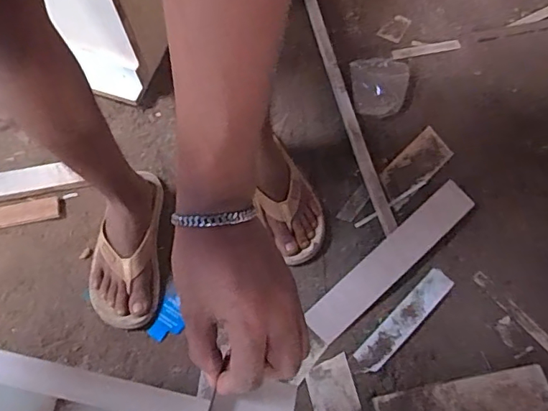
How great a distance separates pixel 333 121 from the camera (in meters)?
0.99

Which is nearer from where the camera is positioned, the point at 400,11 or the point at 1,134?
the point at 1,134

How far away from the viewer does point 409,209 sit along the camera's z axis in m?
0.89

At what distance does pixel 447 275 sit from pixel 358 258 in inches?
6.01

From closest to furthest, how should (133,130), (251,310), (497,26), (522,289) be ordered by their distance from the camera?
1. (251,310)
2. (522,289)
3. (133,130)
4. (497,26)

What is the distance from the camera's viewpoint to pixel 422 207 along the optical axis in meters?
0.87

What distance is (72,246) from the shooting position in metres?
0.86

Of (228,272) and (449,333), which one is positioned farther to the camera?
(449,333)

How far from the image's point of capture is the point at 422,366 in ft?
2.56

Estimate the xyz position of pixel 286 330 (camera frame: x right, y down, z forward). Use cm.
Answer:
(0.8, 8.1, 32.1)

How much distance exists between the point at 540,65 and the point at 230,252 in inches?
39.15

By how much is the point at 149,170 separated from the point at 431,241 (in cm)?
53.9

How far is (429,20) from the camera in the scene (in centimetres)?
114.2

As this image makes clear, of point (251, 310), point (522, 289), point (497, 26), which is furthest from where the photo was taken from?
point (497, 26)

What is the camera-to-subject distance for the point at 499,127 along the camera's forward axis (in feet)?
3.35

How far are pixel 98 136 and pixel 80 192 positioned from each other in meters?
0.26

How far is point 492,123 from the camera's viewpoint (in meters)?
1.02

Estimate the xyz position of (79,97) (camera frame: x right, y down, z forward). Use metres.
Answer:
(-0.254, -0.141, 0.630)

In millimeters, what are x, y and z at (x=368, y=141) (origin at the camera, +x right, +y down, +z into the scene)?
(182, -125, 962)

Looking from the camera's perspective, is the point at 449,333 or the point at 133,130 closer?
the point at 449,333

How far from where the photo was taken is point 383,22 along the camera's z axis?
1.14 meters

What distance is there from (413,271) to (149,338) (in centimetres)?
45.1
